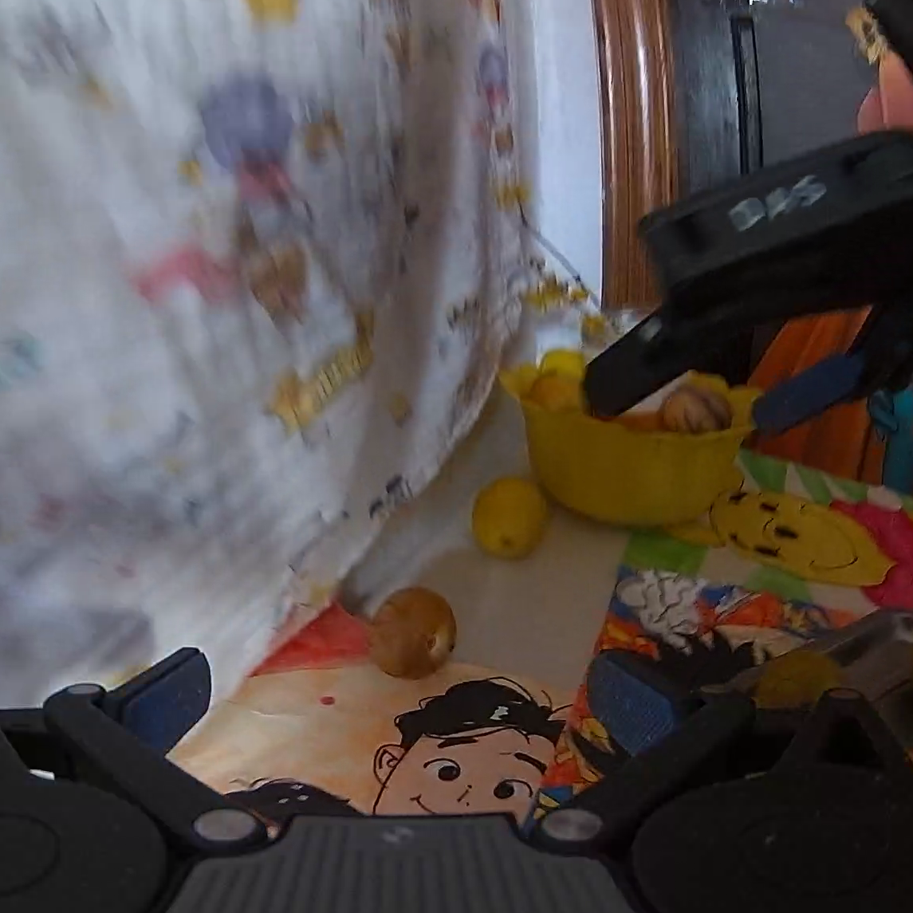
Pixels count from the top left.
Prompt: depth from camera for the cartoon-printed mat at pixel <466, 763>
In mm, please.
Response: It's 262mm away.

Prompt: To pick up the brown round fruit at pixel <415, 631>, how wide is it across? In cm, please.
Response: Somewhere near 4.6cm.

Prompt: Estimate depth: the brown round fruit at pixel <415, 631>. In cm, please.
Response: The depth is 29.9cm.

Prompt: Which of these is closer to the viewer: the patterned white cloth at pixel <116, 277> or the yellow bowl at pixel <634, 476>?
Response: Looks like the patterned white cloth.

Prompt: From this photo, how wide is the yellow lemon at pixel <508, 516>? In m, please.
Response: It's about 0.055m across.

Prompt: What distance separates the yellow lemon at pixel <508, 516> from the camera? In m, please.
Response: Depth: 0.394m.

